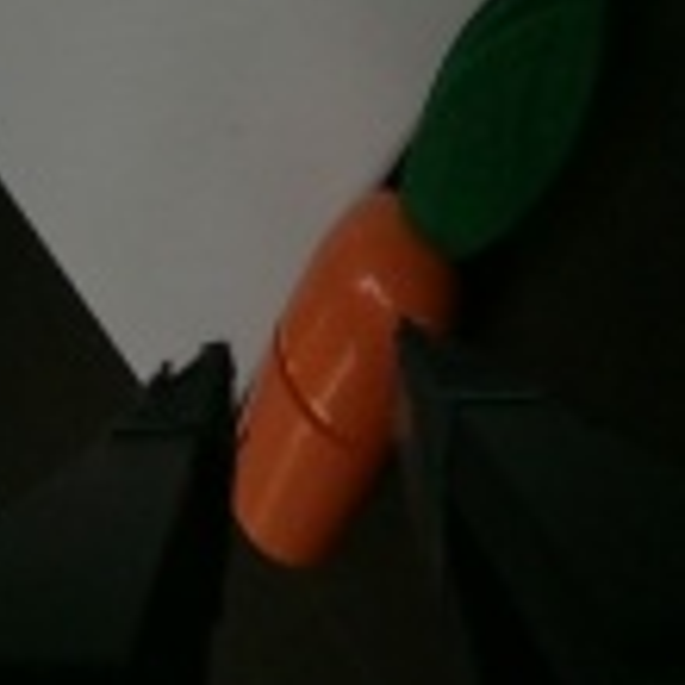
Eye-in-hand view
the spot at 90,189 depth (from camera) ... 28 cm
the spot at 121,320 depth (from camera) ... 29 cm
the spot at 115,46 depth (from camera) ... 26 cm
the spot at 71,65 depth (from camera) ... 27 cm
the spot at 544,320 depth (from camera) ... 24 cm
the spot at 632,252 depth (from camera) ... 22 cm
